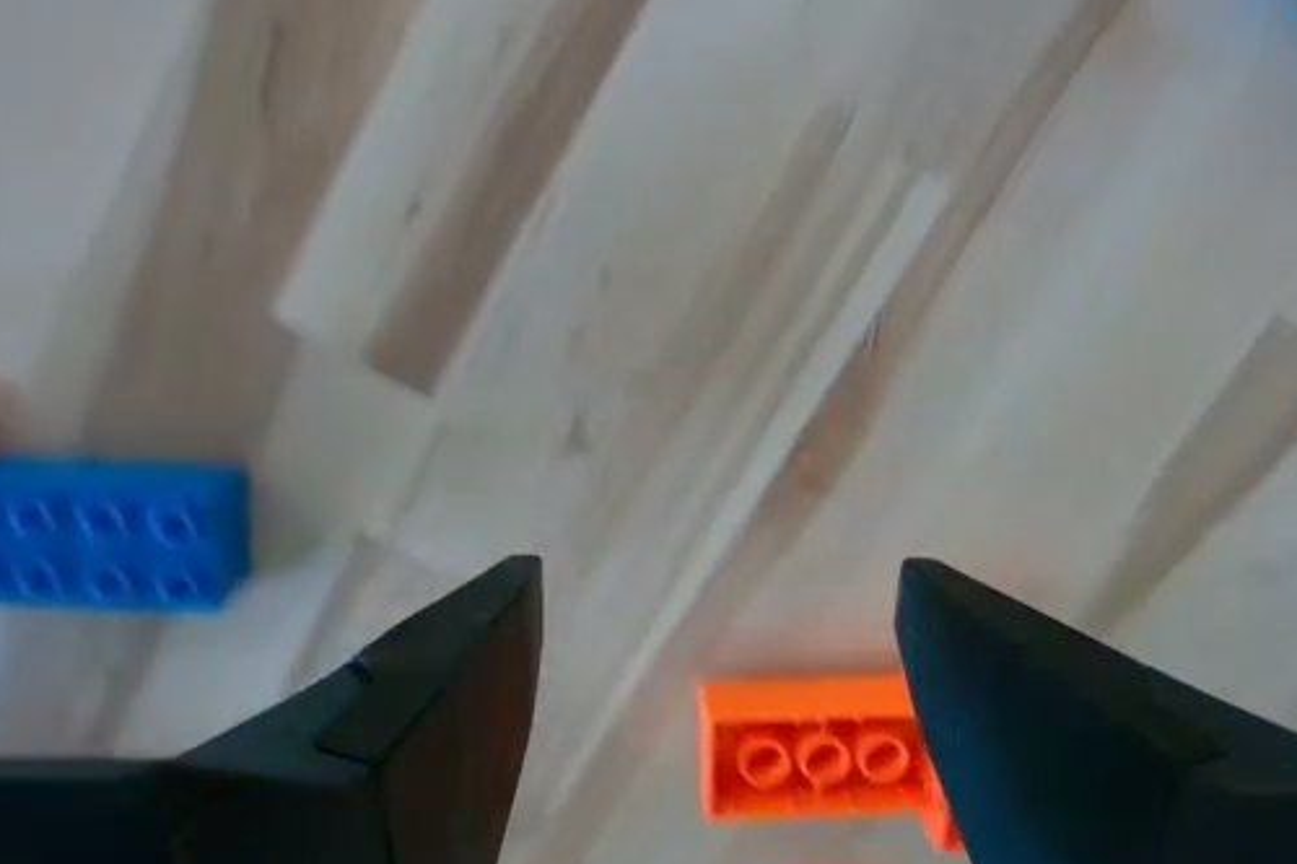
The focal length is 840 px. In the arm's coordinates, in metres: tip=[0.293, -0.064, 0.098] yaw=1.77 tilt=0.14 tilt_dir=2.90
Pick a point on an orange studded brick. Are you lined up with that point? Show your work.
Orange studded brick: pixel (823, 753)
Spot straight below the gripper: (672, 426)
Error right in the picture: about 0.042 m
Error up in the picture: about -0.091 m
Picture right, in the arm's axes = (cos(yaw), sin(yaw)) = (cos(1.77), sin(1.77)) = (-0.198, 0.980)
Picture up, in the arm's axes = (-sin(yaw), cos(yaw)) = (-0.980, -0.198)
Move = error right * picture right + error up * picture up = 0.042 * (-0.198, 0.980) + (-0.091) * (-0.980, -0.198) = (0.081, 0.059) m
New position = tip + move = (0.293, -0.064) + (0.081, 0.059) = (0.374, -0.005) m
Length of the move = sqrt(0.081^2 + 0.059^2) = 0.100 m
Lined up (within 0.02 m)? 0.100 >= 0.02, so no
